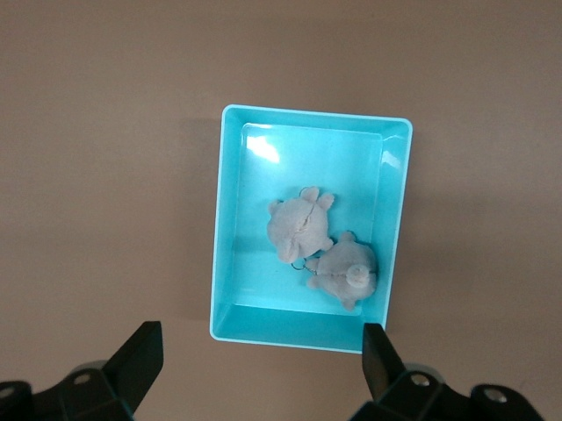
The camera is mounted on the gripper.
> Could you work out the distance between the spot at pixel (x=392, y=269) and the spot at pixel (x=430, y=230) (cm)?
about 13.6 cm
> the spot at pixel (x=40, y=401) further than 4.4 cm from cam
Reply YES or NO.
YES
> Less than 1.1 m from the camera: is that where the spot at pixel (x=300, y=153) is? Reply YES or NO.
YES
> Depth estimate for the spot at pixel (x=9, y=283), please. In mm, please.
about 578 mm
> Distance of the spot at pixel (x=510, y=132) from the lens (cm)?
about 52.0 cm
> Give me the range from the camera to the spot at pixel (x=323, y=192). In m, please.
about 0.544 m
